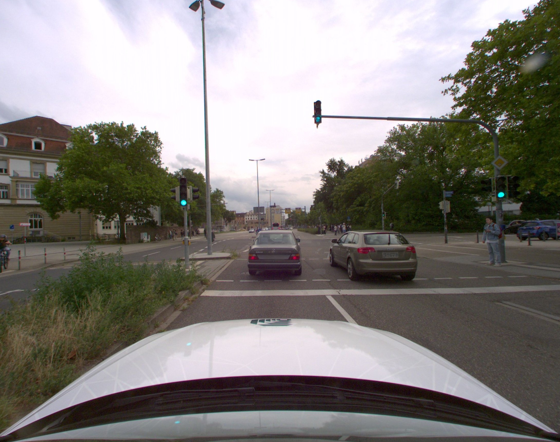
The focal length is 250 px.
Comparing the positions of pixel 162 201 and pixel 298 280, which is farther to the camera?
pixel 162 201

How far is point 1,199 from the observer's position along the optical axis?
34806mm

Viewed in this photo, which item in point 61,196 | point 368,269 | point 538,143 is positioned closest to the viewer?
point 368,269

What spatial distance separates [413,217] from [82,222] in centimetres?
5220

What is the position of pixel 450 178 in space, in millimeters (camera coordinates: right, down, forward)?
(21934, -5487, 33467)

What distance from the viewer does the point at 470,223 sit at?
3355 cm

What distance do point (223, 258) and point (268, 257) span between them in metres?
5.61

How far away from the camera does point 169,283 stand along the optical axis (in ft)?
16.3

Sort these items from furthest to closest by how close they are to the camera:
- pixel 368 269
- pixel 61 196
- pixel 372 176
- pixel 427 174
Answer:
pixel 372 176
pixel 427 174
pixel 61 196
pixel 368 269

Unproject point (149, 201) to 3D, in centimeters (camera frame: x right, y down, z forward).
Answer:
(-1659, -245, 3075)

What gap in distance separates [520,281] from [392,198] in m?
32.7

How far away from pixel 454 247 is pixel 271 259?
45.5 feet

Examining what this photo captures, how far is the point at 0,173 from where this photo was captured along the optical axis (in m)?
41.1

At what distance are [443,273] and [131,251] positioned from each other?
2260 centimetres

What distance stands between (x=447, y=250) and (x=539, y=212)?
32881 mm

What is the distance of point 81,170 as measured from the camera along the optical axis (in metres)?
29.4

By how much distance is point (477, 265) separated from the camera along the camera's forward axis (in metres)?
9.67

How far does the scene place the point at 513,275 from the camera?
7.60m

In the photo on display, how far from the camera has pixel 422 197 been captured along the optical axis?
38848 millimetres

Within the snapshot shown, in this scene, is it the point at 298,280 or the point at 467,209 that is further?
the point at 467,209

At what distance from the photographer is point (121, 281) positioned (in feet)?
13.7

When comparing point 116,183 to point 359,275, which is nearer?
point 359,275

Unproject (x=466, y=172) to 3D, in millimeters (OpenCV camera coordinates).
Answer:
(24810, -6400, 34608)
